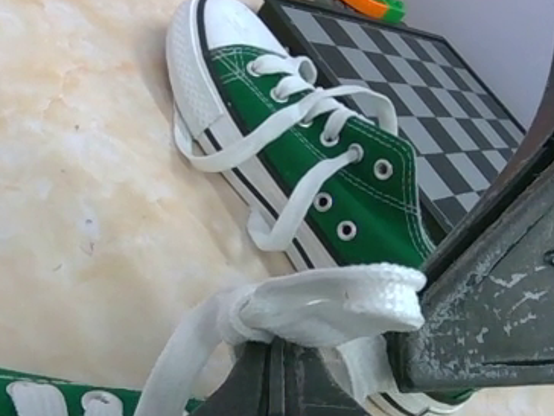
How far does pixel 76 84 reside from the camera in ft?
1.052

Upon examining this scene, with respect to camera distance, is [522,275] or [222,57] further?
[222,57]

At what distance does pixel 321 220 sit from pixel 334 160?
0.028 metres

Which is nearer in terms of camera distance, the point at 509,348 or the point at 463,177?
the point at 509,348

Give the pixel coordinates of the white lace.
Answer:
[326, 300]

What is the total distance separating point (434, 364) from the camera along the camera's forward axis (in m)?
0.118

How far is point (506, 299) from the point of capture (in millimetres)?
123

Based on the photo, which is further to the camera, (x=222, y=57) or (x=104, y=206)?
(x=222, y=57)

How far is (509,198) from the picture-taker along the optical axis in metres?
0.143

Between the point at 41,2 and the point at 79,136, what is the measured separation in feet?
0.313

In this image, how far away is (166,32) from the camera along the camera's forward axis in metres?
0.372

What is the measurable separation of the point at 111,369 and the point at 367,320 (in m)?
0.143

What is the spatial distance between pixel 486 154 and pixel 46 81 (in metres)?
0.372

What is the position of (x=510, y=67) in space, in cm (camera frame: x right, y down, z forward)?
(24.4, -14.5, 69.6)

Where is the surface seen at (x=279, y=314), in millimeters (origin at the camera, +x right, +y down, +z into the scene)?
(0, 19, 119)

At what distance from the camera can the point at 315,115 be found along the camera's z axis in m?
0.329

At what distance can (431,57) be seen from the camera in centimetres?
64.2

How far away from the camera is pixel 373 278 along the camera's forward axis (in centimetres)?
11.1
